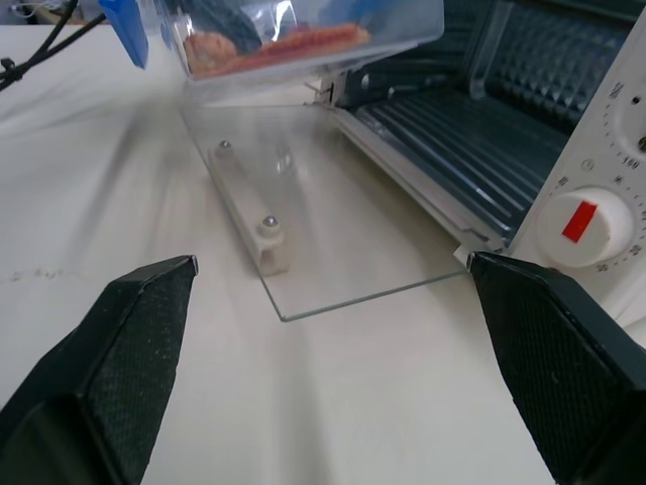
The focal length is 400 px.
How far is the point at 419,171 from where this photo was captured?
309 mm

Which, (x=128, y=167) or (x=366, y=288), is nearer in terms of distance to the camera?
(x=366, y=288)

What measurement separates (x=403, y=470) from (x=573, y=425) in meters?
0.121

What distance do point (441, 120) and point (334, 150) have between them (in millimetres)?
114

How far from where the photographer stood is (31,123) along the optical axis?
36.3cm

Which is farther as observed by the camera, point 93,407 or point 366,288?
point 366,288

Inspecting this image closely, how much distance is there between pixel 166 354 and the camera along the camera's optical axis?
80 millimetres

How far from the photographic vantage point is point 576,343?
63 millimetres

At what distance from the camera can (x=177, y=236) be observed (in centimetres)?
27.0

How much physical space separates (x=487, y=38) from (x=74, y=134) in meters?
0.426

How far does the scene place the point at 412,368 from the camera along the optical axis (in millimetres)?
207

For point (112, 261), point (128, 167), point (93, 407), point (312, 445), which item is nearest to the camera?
point (93, 407)

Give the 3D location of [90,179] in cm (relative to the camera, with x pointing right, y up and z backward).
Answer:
(-17.7, 4.8, -31.0)

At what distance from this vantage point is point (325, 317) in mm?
228

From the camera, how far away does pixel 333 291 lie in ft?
0.804

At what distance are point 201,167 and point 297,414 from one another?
0.771ft

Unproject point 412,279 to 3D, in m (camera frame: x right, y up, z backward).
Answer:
(0.062, -0.025, -0.261)

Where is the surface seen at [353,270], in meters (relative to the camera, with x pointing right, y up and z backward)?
(0.024, -0.019, -0.263)

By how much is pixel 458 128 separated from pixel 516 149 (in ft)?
0.194

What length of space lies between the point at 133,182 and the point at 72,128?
11.4cm

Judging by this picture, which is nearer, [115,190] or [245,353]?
[245,353]

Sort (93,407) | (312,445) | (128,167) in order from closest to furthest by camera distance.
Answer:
1. (93,407)
2. (312,445)
3. (128,167)

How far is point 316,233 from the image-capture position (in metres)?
0.289
